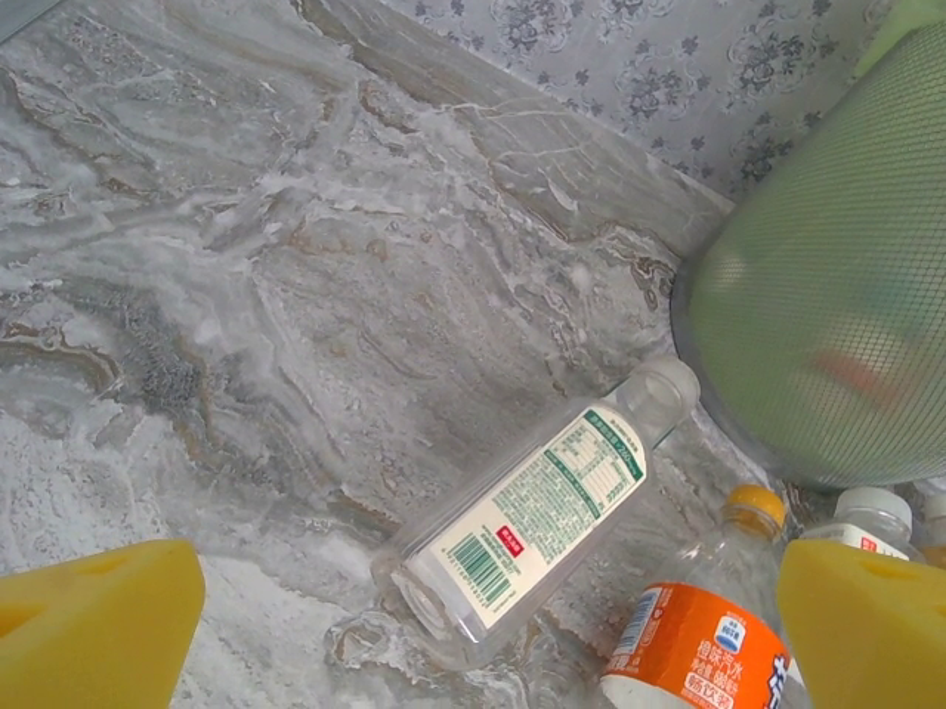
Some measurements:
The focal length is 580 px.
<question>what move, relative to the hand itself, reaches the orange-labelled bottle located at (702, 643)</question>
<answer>Right 9.2 centimetres, down 14.5 centimetres, forward 10.1 centimetres.</answer>
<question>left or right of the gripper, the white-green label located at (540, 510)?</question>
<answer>Right.</answer>
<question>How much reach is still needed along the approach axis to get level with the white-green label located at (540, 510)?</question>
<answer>Roughly 12.3 centimetres.</answer>
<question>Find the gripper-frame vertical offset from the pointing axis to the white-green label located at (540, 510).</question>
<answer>Down 9.2 centimetres.</answer>
